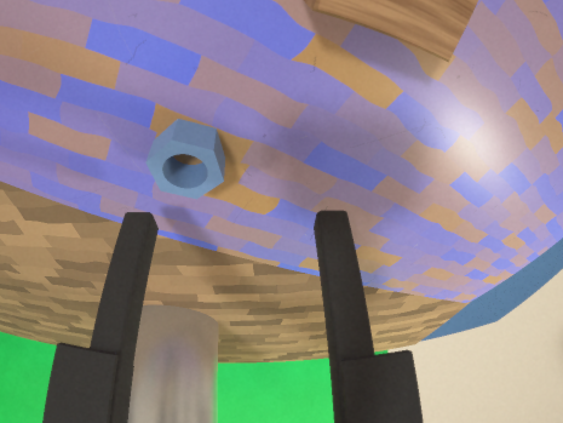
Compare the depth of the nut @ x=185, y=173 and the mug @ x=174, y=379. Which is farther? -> the mug
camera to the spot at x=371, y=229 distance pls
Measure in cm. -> 16.7 centimetres
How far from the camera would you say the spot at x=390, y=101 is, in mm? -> 106 millimetres
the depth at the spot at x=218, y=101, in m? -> 0.101 metres
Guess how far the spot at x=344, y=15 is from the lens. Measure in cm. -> 6.4 centimetres
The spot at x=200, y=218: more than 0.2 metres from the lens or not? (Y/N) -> N
